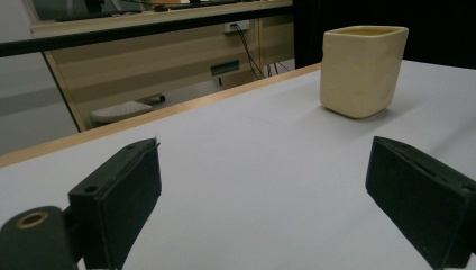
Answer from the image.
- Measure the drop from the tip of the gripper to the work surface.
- roughly 0.10 meters
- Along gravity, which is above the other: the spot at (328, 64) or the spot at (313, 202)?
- the spot at (328, 64)
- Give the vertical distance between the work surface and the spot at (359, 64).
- roughly 0.08 meters
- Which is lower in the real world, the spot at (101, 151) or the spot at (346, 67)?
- the spot at (101, 151)
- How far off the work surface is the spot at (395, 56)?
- roughly 0.08 meters
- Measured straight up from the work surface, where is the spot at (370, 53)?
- roughly 0.09 meters
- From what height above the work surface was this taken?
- roughly 0.16 meters
